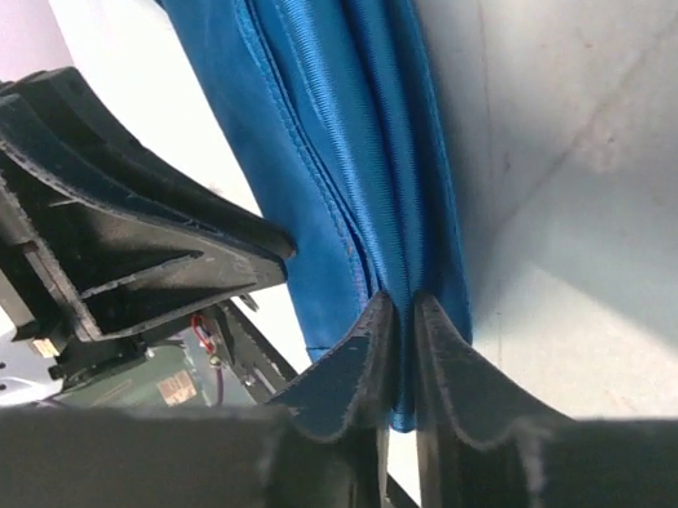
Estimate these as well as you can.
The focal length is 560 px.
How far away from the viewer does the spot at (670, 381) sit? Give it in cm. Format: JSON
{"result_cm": 11.8}

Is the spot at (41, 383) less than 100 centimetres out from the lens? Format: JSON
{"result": true}

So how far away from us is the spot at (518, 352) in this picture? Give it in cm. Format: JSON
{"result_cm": 16.5}

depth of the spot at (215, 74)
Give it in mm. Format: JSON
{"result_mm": 255}

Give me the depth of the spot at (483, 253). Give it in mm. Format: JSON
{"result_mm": 158}

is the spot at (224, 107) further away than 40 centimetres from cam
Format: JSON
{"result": false}

